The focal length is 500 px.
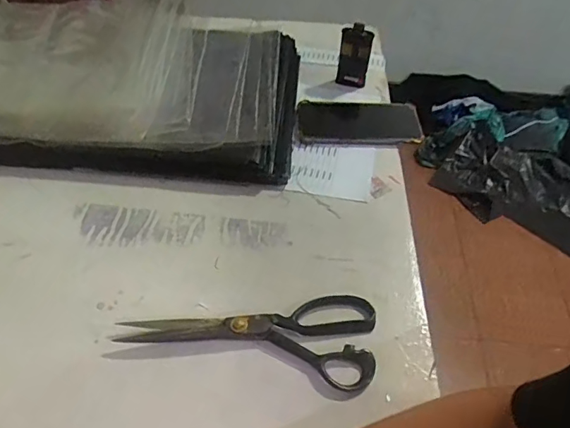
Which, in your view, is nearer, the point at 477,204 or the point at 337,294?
the point at 337,294

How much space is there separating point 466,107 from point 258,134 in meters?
1.375

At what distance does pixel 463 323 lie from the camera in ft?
4.742

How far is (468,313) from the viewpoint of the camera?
1464mm

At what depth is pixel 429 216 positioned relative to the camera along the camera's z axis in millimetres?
1657

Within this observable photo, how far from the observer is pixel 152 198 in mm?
587

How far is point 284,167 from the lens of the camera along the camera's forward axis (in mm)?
605

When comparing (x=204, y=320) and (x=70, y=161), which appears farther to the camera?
(x=70, y=161)

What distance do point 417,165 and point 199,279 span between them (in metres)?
1.291

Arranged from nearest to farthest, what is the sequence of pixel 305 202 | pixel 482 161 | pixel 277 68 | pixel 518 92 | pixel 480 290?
pixel 305 202 → pixel 277 68 → pixel 480 290 → pixel 482 161 → pixel 518 92

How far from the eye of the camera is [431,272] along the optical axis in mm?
1565

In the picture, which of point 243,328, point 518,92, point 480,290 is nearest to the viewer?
point 243,328

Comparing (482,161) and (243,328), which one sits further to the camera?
(482,161)

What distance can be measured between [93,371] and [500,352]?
1232mm

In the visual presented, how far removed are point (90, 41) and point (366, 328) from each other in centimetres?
55.0

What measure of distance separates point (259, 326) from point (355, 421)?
119 mm

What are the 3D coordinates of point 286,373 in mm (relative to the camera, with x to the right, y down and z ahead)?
(2, 148, 460)

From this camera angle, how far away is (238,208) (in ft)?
1.898

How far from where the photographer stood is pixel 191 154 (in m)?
0.583

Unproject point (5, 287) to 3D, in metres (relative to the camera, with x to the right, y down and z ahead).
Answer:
(-0.286, 0.076, 0.508)

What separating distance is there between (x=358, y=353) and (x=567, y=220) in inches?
57.69

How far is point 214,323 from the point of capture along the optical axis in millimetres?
474

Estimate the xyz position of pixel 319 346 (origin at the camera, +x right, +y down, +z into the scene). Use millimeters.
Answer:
(33, 125, 467)
